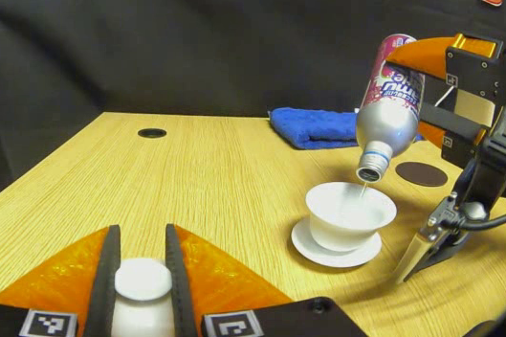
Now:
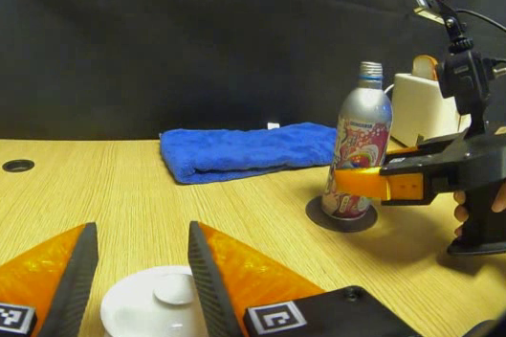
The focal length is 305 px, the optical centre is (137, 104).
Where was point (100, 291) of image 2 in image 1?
[266, 218]
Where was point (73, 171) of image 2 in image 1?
[204, 139]
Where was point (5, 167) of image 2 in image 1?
[140, 133]
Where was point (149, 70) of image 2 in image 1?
[265, 56]
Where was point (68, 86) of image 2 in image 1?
[194, 67]
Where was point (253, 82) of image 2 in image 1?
[346, 71]
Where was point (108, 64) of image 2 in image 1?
[231, 49]
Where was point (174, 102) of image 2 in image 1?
[283, 85]
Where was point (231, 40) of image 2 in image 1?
[331, 34]
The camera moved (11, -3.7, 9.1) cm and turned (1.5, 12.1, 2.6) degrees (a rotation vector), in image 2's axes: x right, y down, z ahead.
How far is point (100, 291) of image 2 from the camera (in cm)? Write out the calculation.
In image 1: (266, 218)
Lens distortion: too large to triangulate
Depth ≈ 20.8 cm
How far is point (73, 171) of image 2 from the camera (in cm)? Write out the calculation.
In image 1: (204, 139)
Lens distortion: too large to triangulate
Depth ≈ 46.7 cm
